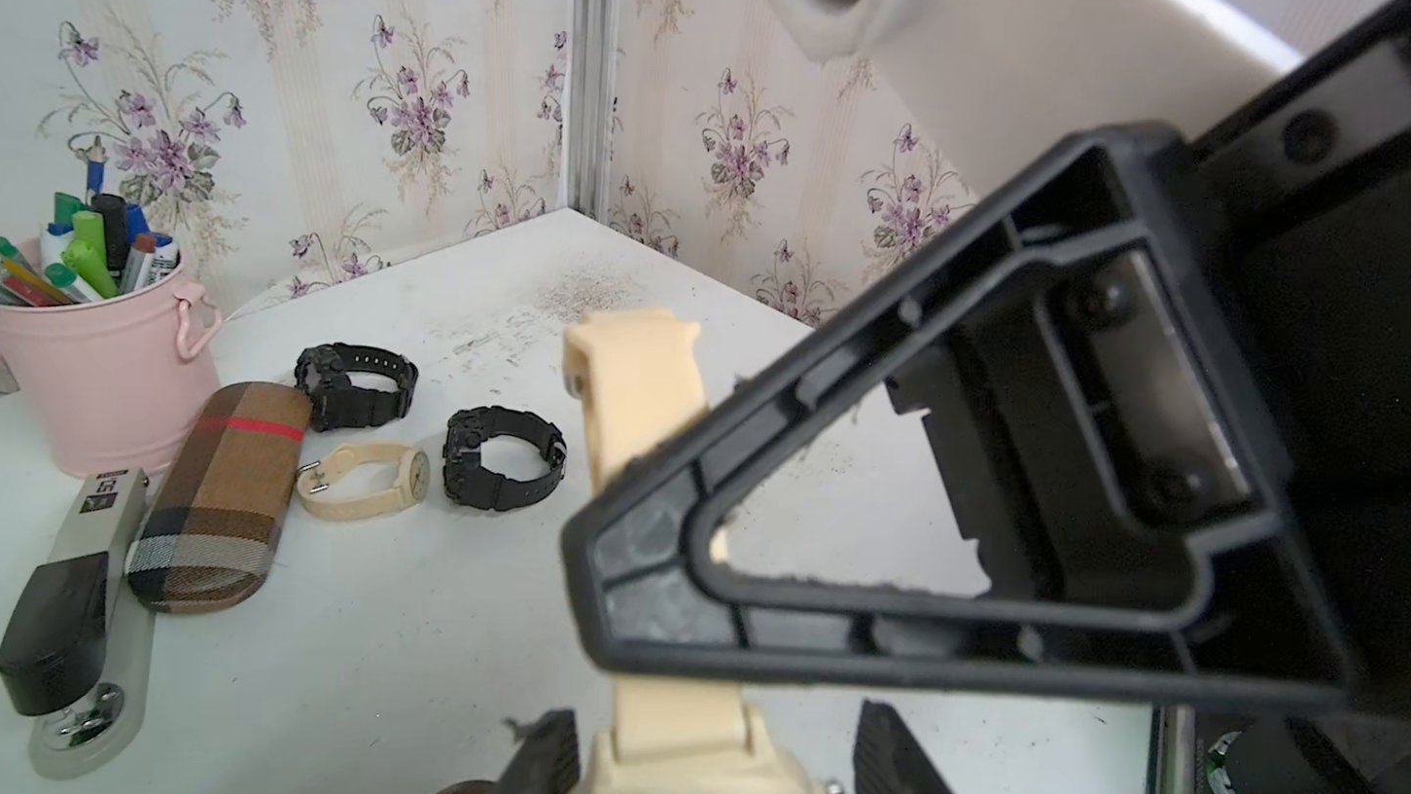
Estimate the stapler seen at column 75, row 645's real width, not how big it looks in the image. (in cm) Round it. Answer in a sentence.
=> The real-world width of the stapler seen at column 75, row 645 is close to 6 cm.
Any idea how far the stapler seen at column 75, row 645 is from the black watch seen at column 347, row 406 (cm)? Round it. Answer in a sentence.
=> Taking depth into account, the stapler seen at column 75, row 645 and the black watch seen at column 347, row 406 are 19 cm apart.
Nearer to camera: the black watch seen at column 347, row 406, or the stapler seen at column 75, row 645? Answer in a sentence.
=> Out of the black watch seen at column 347, row 406 and the stapler seen at column 75, row 645, closest to the camera is the stapler.
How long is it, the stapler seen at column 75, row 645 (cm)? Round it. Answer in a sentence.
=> In real life, the stapler seen at column 75, row 645 is about 14 cm long.
